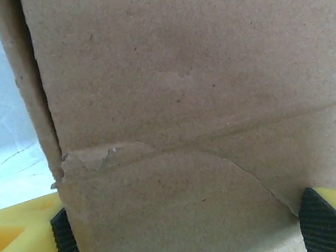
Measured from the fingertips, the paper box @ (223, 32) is 0.051 meters away.
